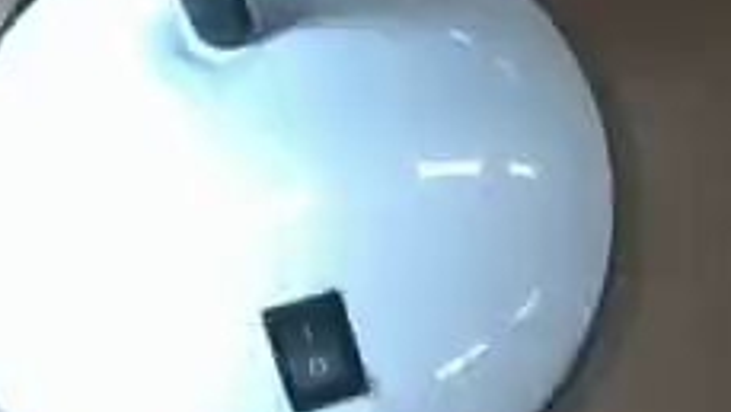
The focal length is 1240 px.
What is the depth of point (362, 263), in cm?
25.1
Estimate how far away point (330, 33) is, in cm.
25.9
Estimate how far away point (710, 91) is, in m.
0.275
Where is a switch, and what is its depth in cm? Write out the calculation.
Location: (317, 356)
Edge pixels: (299, 301), (333, 404)
Size in the image = sqrt((333 - 299)^2 + (404 - 301)^2) = 108 px
Physical size ≈ 2.2 cm
Depth = focal length * physical size / size in the image = 1240 * 2.2 / 108 = 25.3 cm
